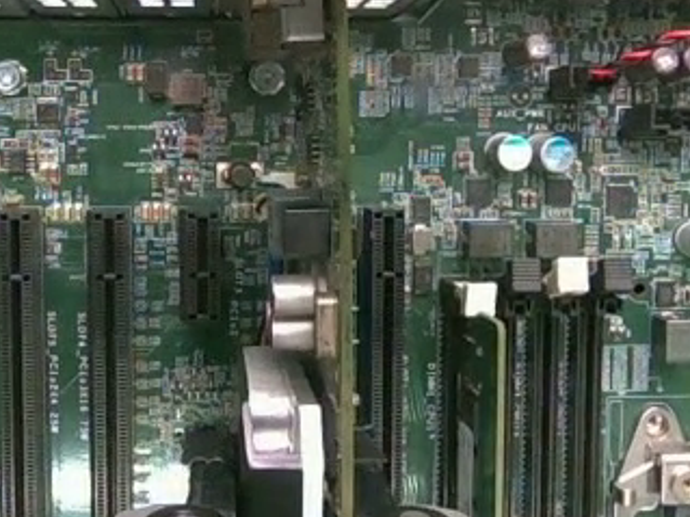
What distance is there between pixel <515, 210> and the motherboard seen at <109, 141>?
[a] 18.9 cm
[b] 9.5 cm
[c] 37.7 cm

b

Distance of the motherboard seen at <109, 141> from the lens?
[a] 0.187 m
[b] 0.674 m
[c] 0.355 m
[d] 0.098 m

a

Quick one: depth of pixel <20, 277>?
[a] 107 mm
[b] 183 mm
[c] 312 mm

b

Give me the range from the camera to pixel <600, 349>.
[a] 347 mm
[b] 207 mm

b

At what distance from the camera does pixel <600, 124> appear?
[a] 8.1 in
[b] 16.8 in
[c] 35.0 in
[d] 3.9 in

a

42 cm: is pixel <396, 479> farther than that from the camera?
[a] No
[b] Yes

a

